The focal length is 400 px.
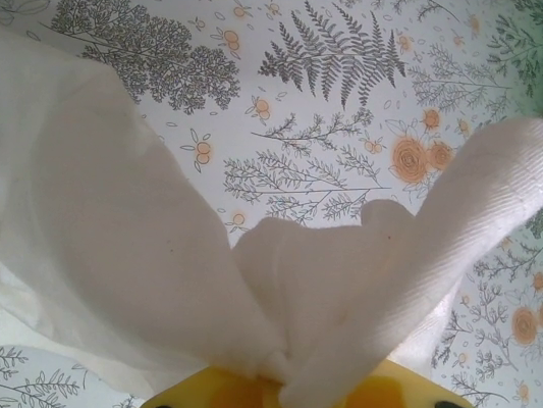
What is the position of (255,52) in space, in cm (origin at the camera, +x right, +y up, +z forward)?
(-1.3, 12.3, 32.8)

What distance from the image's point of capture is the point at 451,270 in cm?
6.4

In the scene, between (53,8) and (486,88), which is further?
(486,88)

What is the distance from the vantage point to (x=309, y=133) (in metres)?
0.335

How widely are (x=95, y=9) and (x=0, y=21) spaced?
0.188ft

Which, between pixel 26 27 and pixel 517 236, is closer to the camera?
pixel 26 27

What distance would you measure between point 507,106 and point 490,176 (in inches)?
17.90

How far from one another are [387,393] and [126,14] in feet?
1.009

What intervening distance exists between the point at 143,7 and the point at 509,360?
0.462 m

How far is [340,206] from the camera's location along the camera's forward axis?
33.6cm

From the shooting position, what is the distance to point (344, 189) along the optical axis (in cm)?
34.0

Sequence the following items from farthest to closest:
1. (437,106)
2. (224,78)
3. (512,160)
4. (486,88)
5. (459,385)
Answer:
(486,88)
(437,106)
(459,385)
(224,78)
(512,160)

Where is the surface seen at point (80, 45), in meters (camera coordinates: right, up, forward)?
(-0.129, 0.107, 0.278)

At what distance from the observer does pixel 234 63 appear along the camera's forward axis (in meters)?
0.319

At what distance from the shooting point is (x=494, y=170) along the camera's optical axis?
68 mm

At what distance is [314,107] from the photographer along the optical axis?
341 mm

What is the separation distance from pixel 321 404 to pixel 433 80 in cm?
40.9

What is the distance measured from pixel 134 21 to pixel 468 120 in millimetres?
333

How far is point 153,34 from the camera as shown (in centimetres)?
29.8

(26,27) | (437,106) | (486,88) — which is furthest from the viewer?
(486,88)

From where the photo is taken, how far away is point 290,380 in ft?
0.225

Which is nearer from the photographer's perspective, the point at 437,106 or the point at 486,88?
the point at 437,106

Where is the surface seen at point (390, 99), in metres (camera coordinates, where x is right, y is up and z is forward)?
(0.114, 0.100, 0.375)
